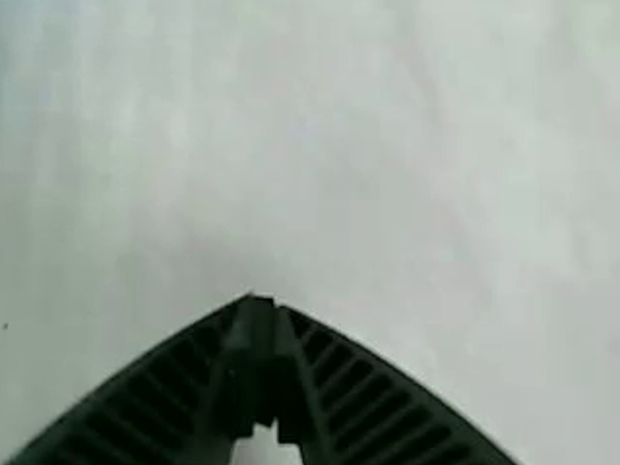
**What's the distance to pixel [179, 202] from the camera position in mm? Tell me briefly.**
146 millimetres or so.

**Find the depth of pixel [512, 192]. In mm, please. Tell me briefly.**
Maybe 137 millimetres.

**how far away is pixel [473, 214] from the camera in this shot
In mm, please. Tell me briefly.**
Maybe 138 millimetres.

**Need depth of pixel [547, 152] from the camera. In mm, please. Tell me briefly.**
It's roughly 137 millimetres from the lens.

**Checking: how far is pixel [92, 130] from my camera right now in mm? Tell me briefly.**
Depth: 150 millimetres.

**What's the camera depth reading for pixel [613, 39] in mm? Tell me briefly.**
136 millimetres, roughly.

